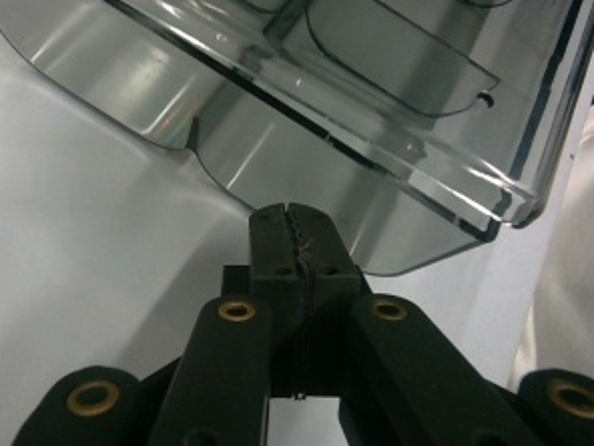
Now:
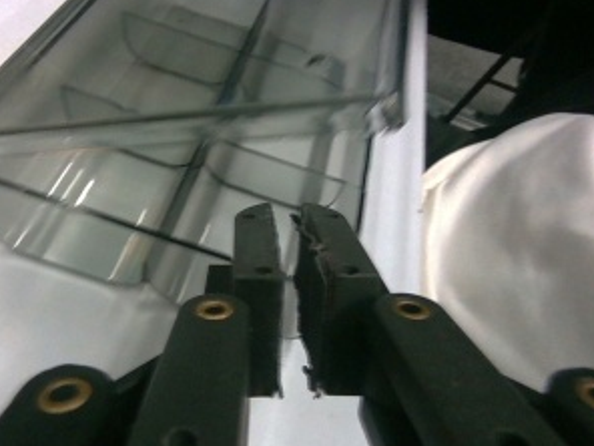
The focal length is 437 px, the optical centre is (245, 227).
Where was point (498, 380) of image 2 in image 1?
on the gripper
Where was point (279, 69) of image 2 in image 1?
out of view
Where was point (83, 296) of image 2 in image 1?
[109, 148]
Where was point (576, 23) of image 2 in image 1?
out of view
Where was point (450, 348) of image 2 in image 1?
on the gripper
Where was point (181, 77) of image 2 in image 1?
out of view
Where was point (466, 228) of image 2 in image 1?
out of view
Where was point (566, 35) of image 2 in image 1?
out of view
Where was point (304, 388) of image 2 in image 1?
hidden
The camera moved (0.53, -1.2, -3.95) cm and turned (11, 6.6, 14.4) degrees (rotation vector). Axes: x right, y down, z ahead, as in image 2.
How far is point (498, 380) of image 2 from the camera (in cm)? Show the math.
Match in image 1: it moves with the camera, so can't triangulate
Depth: about 5.6 cm
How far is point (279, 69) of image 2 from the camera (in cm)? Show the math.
Match in image 1: out of view, so can't triangulate
Depth: about 24.4 cm
